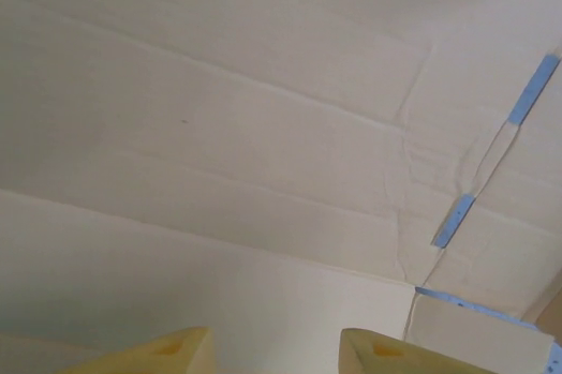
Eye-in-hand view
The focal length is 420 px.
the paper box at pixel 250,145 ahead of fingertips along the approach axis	4.3 centimeters
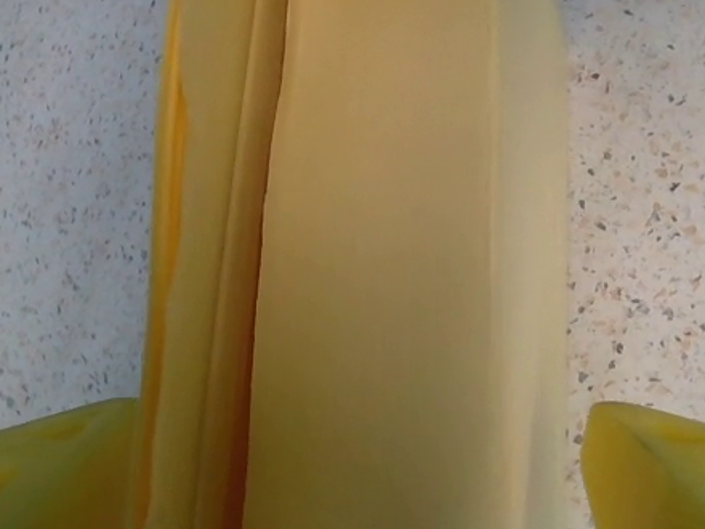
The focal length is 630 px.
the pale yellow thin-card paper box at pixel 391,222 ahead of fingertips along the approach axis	1.6 centimeters
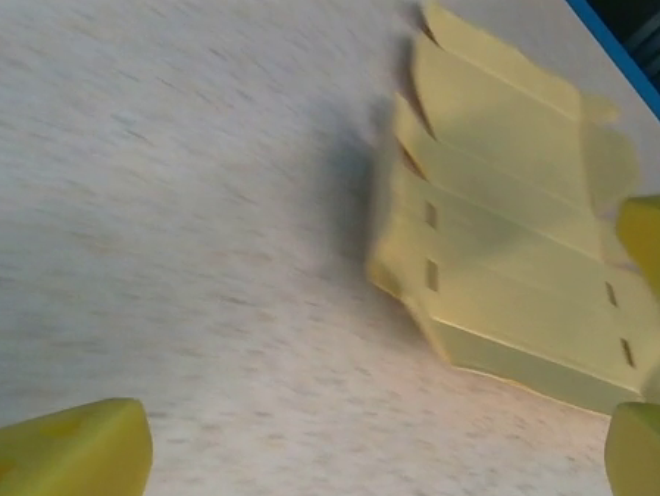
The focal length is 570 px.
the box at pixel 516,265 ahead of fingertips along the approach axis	24.2 centimeters
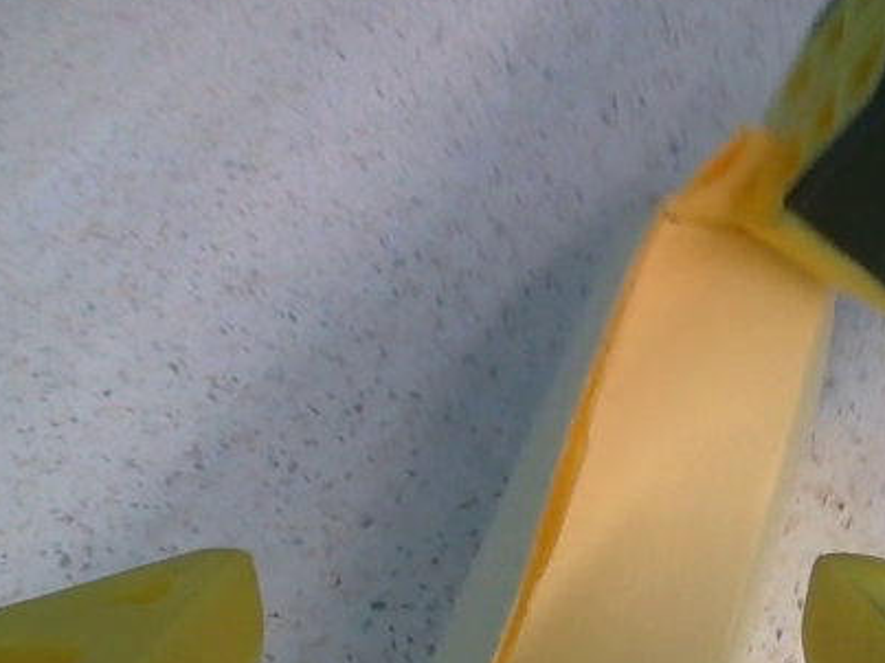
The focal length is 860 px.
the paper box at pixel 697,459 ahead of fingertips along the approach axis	6.0 centimeters
